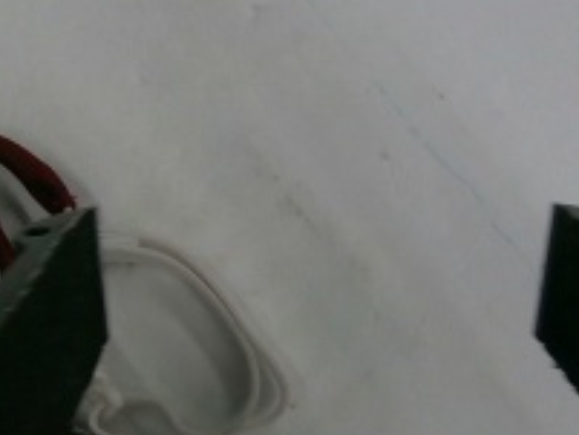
- the spot at (159, 110) observed depth: 6.2 in
- greater camera distance (the spot at (205, 390), the spot at (324, 10)): the spot at (324, 10)
- the spot at (145, 96) observed depth: 6.2 in
- the spot at (312, 131) distance from lens: 6.4 in
- the spot at (61, 180) camera range: 5.9 in
- lens-to-spot at (306, 407) distance: 5.8 in
- the spot at (306, 407) to the spot at (312, 131) dist: 2.7 in
